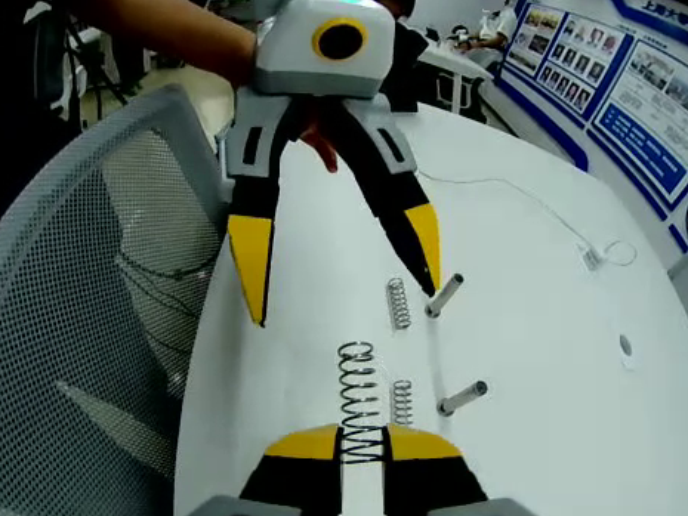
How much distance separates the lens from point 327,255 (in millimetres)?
330

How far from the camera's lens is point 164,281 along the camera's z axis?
0.878ft

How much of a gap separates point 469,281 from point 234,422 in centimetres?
29.2

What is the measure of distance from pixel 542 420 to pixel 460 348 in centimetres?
12.4

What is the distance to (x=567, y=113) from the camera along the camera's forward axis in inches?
90.28

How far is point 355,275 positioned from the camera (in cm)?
31.9

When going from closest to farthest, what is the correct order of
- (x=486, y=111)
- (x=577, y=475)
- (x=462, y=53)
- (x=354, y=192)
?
(x=577, y=475), (x=354, y=192), (x=462, y=53), (x=486, y=111)

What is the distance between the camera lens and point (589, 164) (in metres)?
2.052

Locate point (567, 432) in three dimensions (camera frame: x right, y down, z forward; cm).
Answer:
(24.1, 18.7, 23.4)

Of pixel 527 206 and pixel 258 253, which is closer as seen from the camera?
pixel 258 253

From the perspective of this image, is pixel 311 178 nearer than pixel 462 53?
Yes

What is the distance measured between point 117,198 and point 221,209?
5.86 inches

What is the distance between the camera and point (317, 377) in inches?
9.45

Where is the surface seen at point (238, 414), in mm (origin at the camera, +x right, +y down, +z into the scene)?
(-82, 117, 206)

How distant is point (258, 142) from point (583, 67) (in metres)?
3.503

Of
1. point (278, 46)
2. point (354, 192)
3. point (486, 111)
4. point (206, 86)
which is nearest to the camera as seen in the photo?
point (278, 46)

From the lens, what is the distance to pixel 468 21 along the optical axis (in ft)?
10.364

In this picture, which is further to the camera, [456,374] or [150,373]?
[456,374]

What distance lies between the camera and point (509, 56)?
3.235 meters

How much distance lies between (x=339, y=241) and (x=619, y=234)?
79.9 centimetres

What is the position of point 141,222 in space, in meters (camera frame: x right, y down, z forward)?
(-0.187, -0.036, 0.243)

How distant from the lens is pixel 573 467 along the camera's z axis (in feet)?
0.673

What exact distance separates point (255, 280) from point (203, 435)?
14.7 cm
